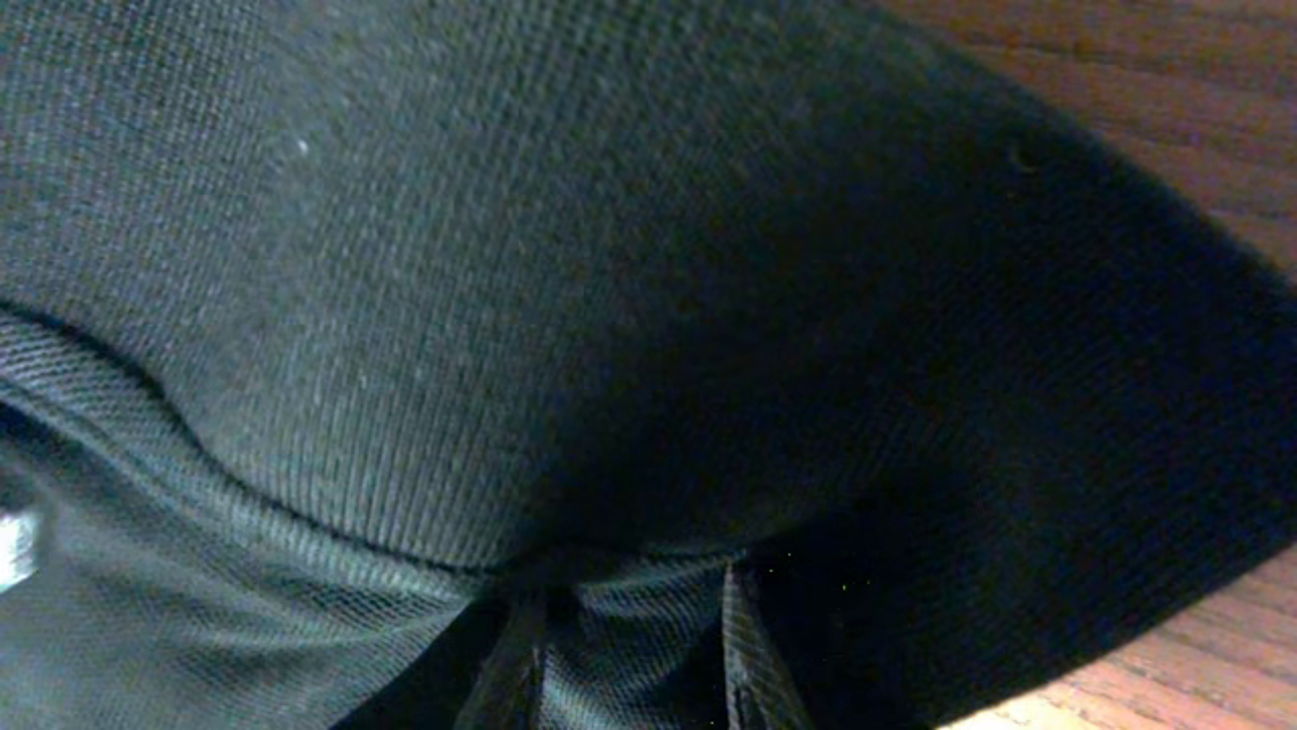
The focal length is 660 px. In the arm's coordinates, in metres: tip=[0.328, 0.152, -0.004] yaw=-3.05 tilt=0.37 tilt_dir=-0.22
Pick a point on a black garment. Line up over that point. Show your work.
Black garment: at (619, 355)
Spot straight below the gripper: (641, 603)
Error right in the picture ≈ -0.004 m
Error up in the picture ≈ 0.037 m
Picture right, in the arm's axes = (cos(yaw), sin(yaw)) = (cos(-3.05), sin(-3.05)) = (-0.996, -0.091)
Picture up, in the arm's axes = (-sin(yaw), cos(yaw)) = (0.091, -0.996)
Move = error right * picture right + error up * picture up = -0.004 * (-0.996, -0.091) + 0.037 * (0.091, -0.996) = (0.007, -0.036) m
Target = tip + move = (0.328, 0.152) + (0.007, -0.036) = (0.335, 0.116) m
Distance to move = sqrt(0.007^2 + (-0.036)^2) = 0.037 m
Lined up already (within 0.02 m)? 0.037 >= 0.02, so no
